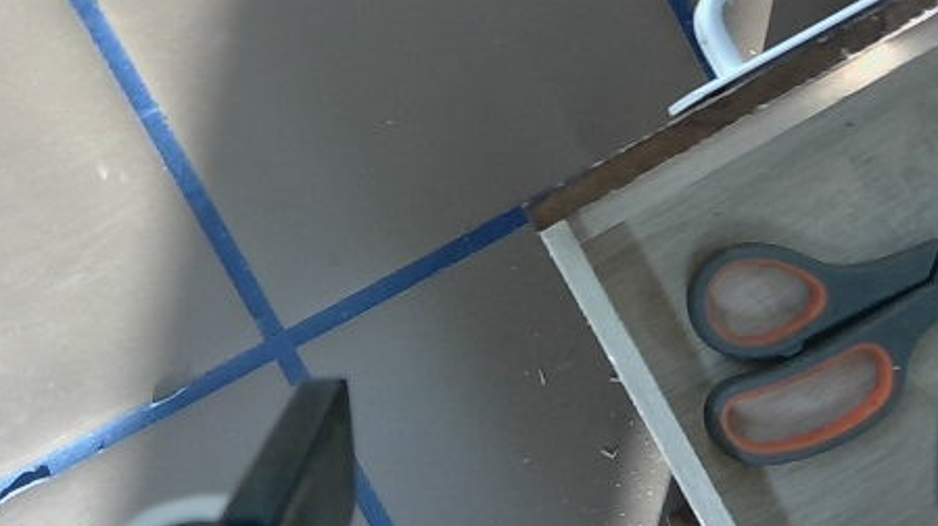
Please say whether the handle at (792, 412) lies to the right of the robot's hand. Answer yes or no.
yes
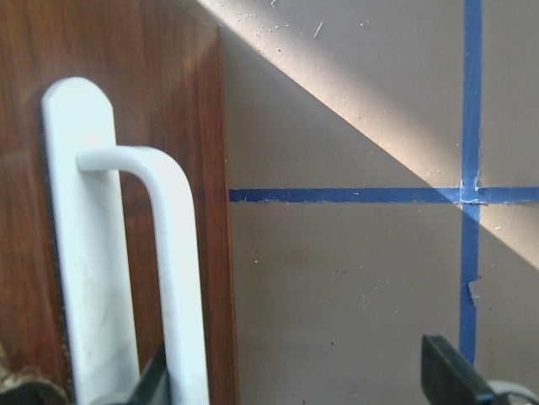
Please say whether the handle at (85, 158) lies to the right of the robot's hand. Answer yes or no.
no
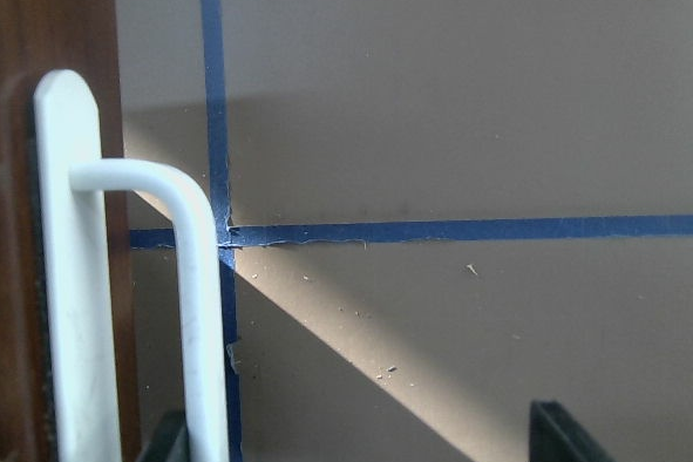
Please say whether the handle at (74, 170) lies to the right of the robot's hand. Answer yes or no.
no
